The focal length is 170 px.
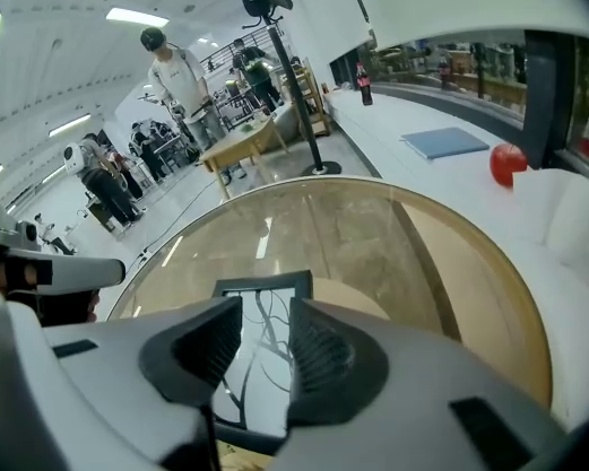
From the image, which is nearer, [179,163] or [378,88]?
[378,88]

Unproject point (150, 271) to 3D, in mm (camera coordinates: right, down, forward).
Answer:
(-313, 89, 301)

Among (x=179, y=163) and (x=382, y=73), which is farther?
(x=179, y=163)

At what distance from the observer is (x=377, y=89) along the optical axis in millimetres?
1015

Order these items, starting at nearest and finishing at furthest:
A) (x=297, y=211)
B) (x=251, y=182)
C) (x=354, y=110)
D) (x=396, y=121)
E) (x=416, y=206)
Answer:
(x=416, y=206), (x=297, y=211), (x=396, y=121), (x=354, y=110), (x=251, y=182)

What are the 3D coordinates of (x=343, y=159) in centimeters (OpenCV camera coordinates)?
(39.6, -58.7, 127.2)

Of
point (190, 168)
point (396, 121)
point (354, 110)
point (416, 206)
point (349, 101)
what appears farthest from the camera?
point (190, 168)

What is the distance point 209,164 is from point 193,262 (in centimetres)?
89.7

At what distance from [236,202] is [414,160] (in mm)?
478

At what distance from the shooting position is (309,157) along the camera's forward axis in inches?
58.18

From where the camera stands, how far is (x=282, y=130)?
1795mm

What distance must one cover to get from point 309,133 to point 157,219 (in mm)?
2015

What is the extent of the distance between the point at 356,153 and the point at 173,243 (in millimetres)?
1406

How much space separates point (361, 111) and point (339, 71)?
177.3 cm

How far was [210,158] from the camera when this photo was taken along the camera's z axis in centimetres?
92.0

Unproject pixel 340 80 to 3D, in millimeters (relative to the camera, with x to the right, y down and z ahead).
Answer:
(720, -2086, 1818)

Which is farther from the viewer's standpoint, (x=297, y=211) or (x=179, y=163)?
(x=179, y=163)

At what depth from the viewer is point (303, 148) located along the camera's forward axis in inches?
66.22

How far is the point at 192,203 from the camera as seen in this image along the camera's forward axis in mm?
1653

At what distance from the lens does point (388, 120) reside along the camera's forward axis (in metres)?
0.59

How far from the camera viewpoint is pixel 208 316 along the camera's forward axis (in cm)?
7.0

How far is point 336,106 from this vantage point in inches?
53.64

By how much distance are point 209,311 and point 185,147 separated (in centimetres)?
479.1
